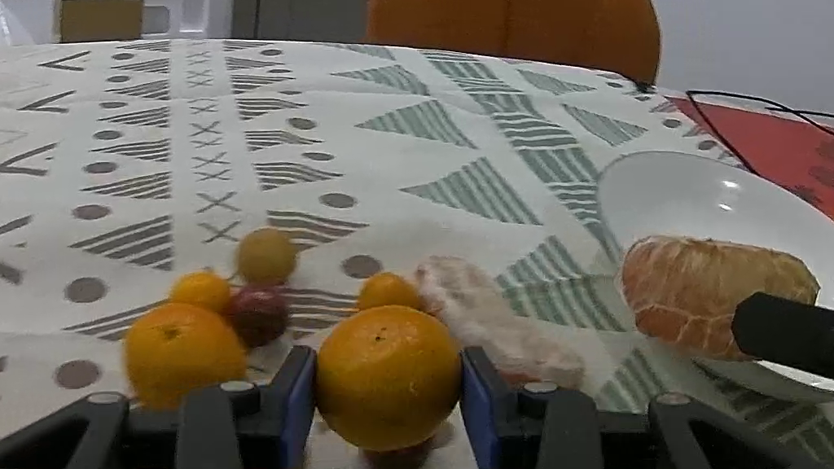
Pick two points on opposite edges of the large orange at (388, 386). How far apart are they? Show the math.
Actual size: about 3.6 cm
Edge pixels: (388, 305), (388, 451)
Apparent size = 451 - 305 = 146 px
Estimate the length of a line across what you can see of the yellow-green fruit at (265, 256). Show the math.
Actual size: about 2.5 cm
Edge pixels: (236, 256), (296, 256)
Apparent size = 296 - 236 = 60 px
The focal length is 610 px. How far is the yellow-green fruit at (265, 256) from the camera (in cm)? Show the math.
Depth = focal length * actual size / apparent size = 610 * 2.5 / 60 = 25.4 cm
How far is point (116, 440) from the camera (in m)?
0.081
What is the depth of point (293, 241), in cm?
28.4
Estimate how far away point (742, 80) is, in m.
1.010
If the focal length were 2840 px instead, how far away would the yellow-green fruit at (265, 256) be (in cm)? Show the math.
Depth = focal length * actual size / apparent size = 2840 * 2.5 / 60 = 118.3 cm
